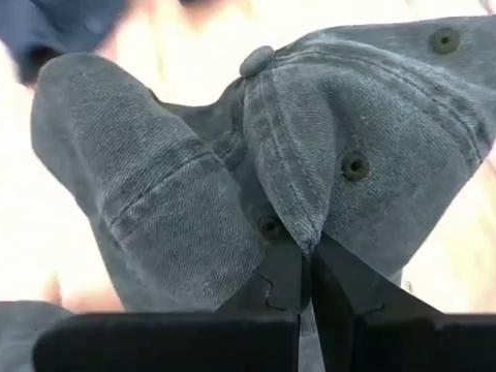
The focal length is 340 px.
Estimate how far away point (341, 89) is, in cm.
10.1
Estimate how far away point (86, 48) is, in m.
0.362
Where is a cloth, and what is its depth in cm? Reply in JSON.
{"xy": [336, 148], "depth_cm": 10.3}
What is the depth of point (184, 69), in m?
0.352
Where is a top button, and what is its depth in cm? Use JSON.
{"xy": [255, 62], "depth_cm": 11.3}
